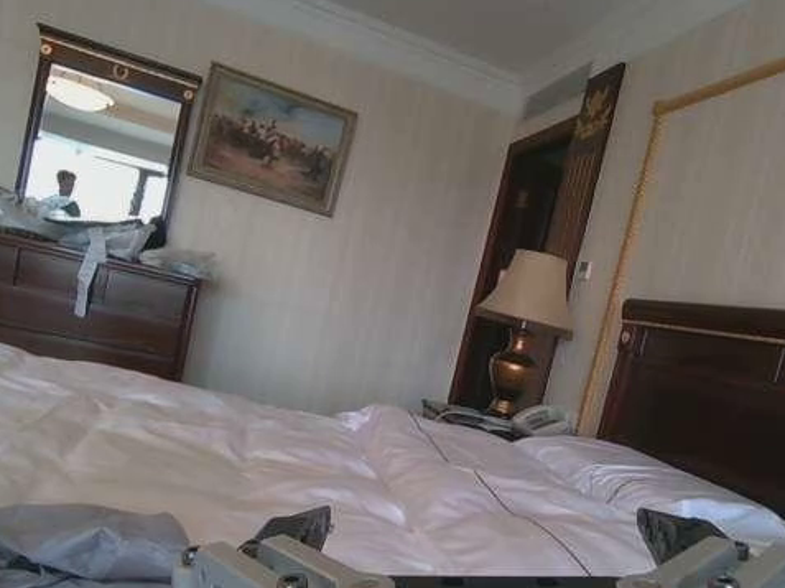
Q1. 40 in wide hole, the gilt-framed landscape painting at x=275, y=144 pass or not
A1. yes

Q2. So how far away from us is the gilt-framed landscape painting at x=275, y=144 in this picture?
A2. about 360.3 cm

